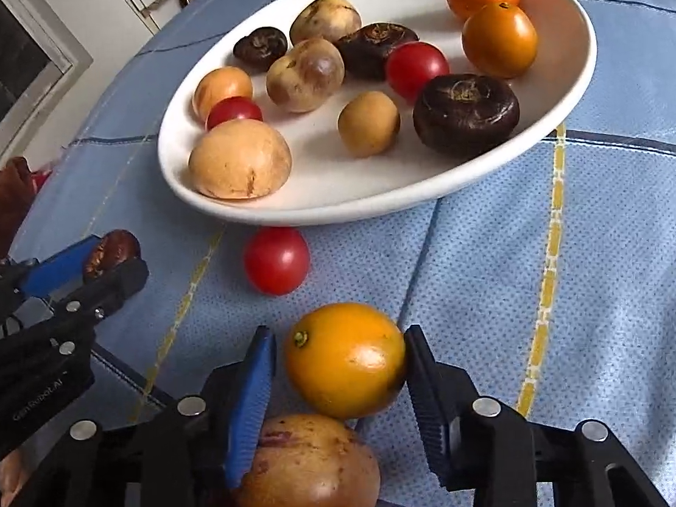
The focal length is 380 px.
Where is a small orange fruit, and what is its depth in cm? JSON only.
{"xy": [347, 359], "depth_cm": 10.0}
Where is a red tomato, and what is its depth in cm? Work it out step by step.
Location: (275, 259)
Endpoints: (243, 262), (310, 262)
Apparent span = 310 − 243 = 67 px
Physical span ≈ 2.7 cm
Depth = focal length × physical span ÷ apparent span = 380 × 2.7 ÷ 67 = 15.3 cm
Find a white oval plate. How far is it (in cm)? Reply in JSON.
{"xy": [575, 82], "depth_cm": 11.1}
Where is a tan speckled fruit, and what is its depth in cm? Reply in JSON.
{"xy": [307, 482], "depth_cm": 7.9}
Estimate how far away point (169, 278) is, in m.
0.190
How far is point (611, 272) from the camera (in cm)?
11.1
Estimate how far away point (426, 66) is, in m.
0.153
